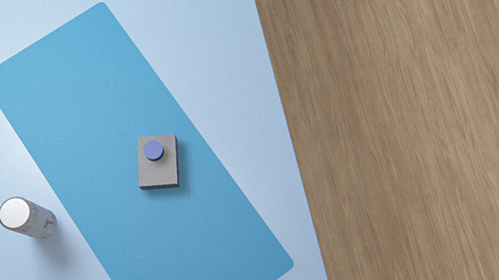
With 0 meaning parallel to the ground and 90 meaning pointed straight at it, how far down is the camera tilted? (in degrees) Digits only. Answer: 75
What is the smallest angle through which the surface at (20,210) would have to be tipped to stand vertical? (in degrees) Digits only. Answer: 90
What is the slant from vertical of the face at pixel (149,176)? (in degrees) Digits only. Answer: 90
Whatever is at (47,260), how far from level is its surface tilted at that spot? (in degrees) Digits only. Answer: 0
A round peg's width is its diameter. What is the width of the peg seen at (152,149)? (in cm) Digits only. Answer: 3
